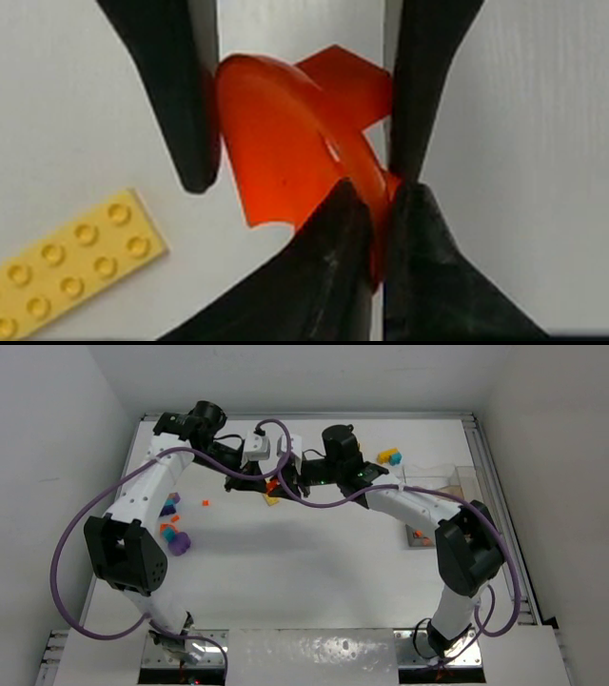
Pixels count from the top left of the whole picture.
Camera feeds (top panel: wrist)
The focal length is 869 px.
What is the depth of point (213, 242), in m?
0.373
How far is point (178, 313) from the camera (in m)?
0.370
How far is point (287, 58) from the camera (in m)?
0.383
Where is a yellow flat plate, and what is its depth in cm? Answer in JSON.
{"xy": [56, 264], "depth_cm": 36.4}
